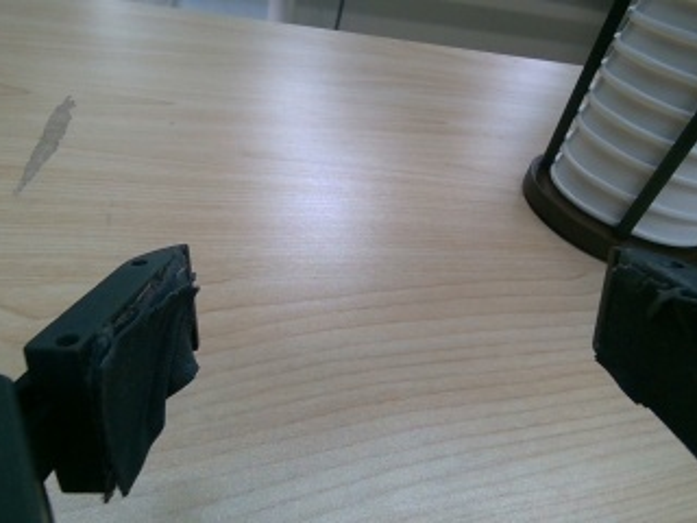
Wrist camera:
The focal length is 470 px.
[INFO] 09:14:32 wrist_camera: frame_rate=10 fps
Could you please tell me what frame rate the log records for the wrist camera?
The log records a frame rate of 10 fps.
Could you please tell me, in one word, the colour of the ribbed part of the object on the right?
White
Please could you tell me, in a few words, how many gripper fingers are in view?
Two gripper fingers
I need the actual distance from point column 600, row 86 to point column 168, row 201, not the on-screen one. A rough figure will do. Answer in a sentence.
I'd say 206 millimeters.
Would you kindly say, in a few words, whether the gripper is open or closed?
It is open
